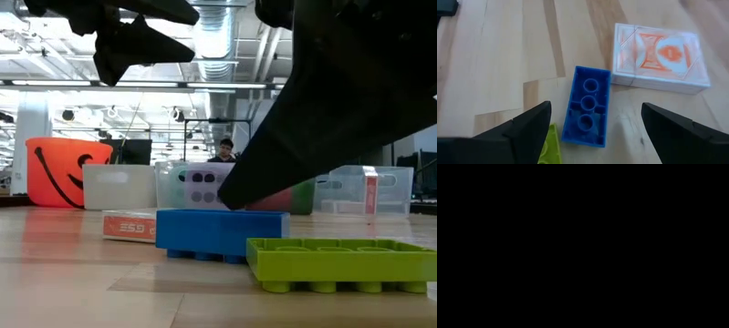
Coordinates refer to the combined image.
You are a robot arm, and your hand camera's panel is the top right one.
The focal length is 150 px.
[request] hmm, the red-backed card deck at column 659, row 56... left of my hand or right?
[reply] Right
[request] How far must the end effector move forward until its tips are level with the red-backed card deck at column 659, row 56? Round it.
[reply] About 5cm
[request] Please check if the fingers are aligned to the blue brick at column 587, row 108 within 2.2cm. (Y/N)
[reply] Y
